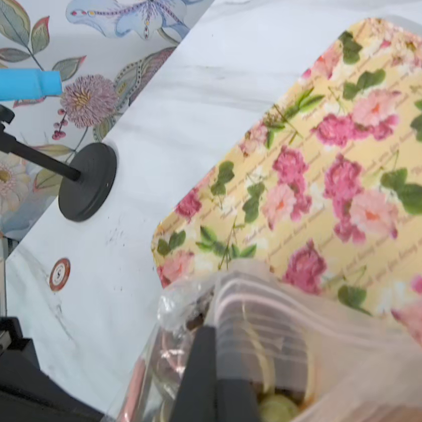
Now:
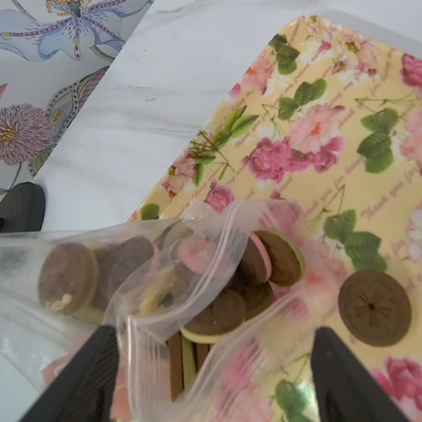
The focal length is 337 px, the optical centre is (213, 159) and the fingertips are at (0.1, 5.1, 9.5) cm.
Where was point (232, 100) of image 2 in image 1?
[303, 82]
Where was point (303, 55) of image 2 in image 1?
[366, 49]
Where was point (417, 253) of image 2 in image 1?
out of view
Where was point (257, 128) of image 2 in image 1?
[324, 105]
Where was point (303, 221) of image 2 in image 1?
[363, 176]
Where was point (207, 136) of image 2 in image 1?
[279, 109]
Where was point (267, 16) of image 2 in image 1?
[331, 14]
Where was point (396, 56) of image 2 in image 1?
out of view
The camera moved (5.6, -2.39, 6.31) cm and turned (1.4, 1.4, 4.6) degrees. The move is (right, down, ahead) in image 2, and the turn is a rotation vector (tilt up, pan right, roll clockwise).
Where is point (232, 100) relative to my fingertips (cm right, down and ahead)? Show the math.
In image 1: (303, 82)
Lens distortion: small
Corrected for the turn = (303, 82) rotated by (-1.4, -1.4, -4.6) degrees = (288, 84)
Disparity in x = 288 - 232 = 56 px
Pixels from centre = 288 - 213 = 75 px
Depth = (focal length * move right - pixels from centre * move ahead) / disparity = (337 * 5.6 - 75 * 6.31) / 56 = (1887.2 - 473.25) / 56 = 1413.95 / 56 = 25.2 cm
Right of the camera ~ 1.4 cm
Down from the camera ~ -4.1 cm
Offset = (right, down, depth) - fingertips = (1.4, -4.1, 25.2) - (0.1, 5.1, 9.5) = (1.3, -9.2, 15.7) cm
Would the fingertips close on that exact spot? no
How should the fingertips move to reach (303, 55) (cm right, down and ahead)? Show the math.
In image 1: (366, 49)
Lens distortion: small
Corrected for the turn = (366, 49) rotated by (-1.4, -1.4, -4.6) degrees = (346, 48)
Disparity in x = 346 - 303 = 43 px
Pixels from centre = 346 - 213 = 133 px
Depth = (focal length * move right - pixels from centre * move ahead) / disparity = (337 * 5.6 - 133 * 6.31) / 43 = (1887.2 - 839.23) / 43 = 1047.97 / 43 = 24.4 cm
Right of the camera ~ 6.5 cm
Down from the camera ~ -7.0 cm
Offset = (right, down, depth) - fingertips = (6.5, -7.0, 24.4) - (0.1, 5.1, 9.5) = (6.4, -12.1, 14.9) cm
Would the fingertips close on that exact spot? no
